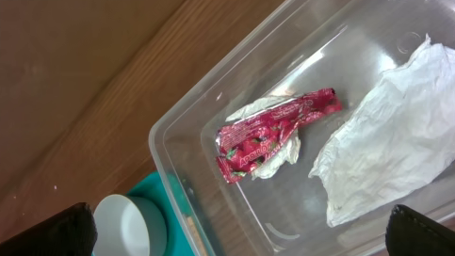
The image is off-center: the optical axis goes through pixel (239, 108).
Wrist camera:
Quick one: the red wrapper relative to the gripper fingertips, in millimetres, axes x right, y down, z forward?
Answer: (13, -3, 220)
